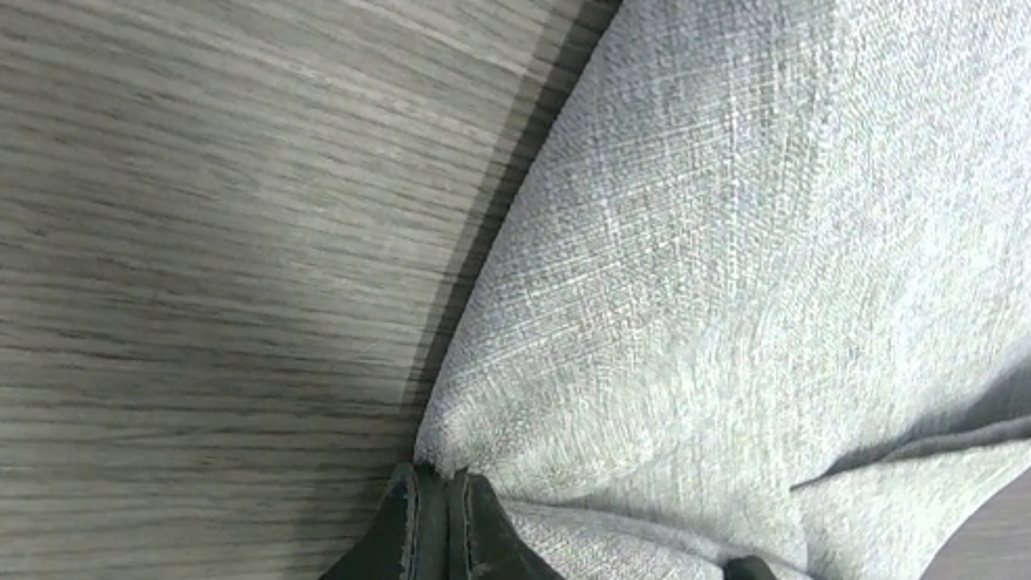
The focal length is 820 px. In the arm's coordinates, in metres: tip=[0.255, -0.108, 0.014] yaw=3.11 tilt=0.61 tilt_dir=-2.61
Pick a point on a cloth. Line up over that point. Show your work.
Cloth: pixel (787, 310)
Where the gripper would land: (435, 474)
Error right in the image: about 0.089 m
Error up in the image: about 0.012 m
Image right, in the arm's axes = (cos(yaw), sin(yaw)) = (cos(3.11), sin(3.11)) = (-1.000, 0.032)
Image up, in the arm's axes = (-sin(yaw), cos(yaw)) = (-0.032, -1.000)
Move = error right * image right + error up * image up = 0.089 * (-1.000, 0.032) + 0.012 * (-0.032, -1.000) = (-0.089, -0.009) m
New position = tip + move = (0.255, -0.108) + (-0.089, -0.009) = (0.166, -0.117) m
Length of the move = sqrt((-0.089)^2 + (-0.009)^2) = 0.089 m
Lined up before moving (within 0.02 m)? 0.089 >= 0.02, so no
